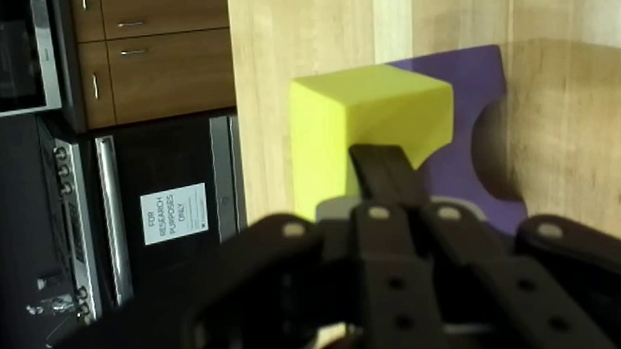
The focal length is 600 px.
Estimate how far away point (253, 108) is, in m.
0.427
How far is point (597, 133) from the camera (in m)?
0.184
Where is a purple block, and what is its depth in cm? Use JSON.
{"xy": [469, 68], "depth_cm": 21.3}
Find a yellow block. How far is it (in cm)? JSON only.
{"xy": [379, 103], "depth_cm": 17.0}
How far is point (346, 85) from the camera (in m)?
0.186
